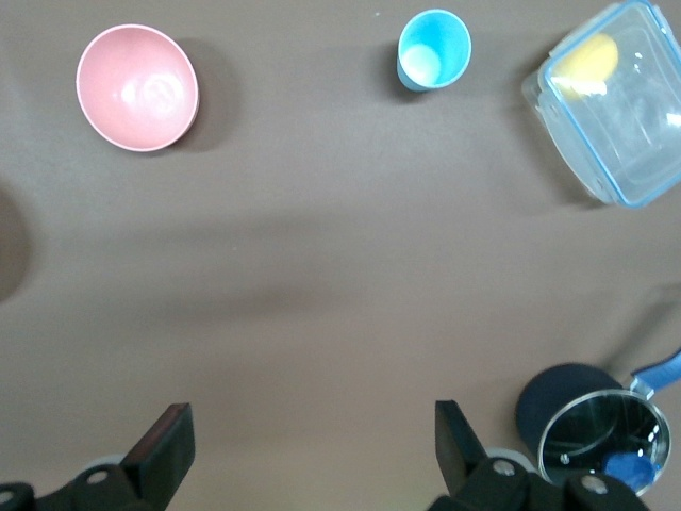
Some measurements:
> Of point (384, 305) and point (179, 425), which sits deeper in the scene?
point (384, 305)
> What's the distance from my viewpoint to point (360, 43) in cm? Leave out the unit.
49.8
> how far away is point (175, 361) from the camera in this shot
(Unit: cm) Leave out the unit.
58.2
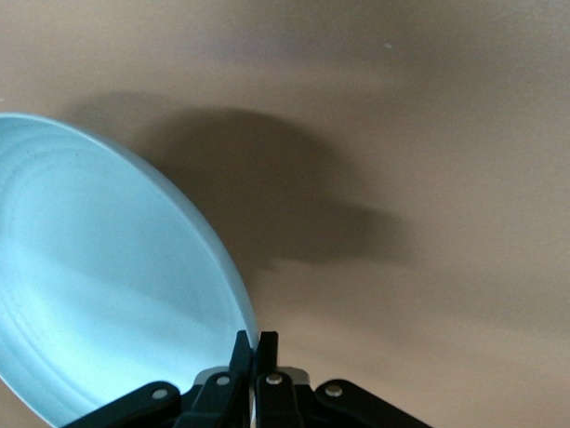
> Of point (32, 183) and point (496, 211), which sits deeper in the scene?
point (32, 183)
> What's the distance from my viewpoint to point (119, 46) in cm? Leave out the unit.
18.3
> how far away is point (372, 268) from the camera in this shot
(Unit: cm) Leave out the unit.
19.9
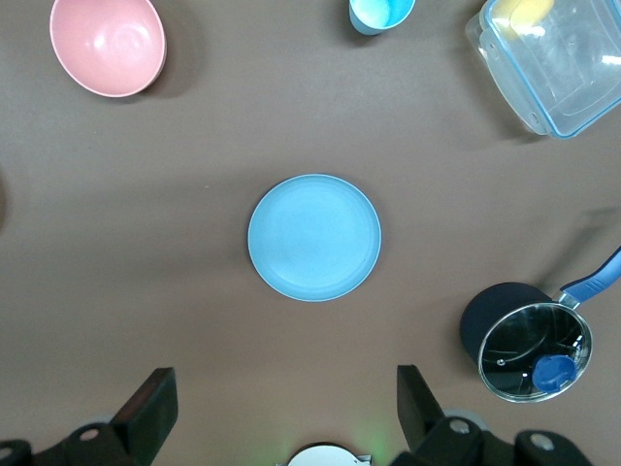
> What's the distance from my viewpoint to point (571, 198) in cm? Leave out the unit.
56.9
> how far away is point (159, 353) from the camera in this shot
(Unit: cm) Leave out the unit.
63.1
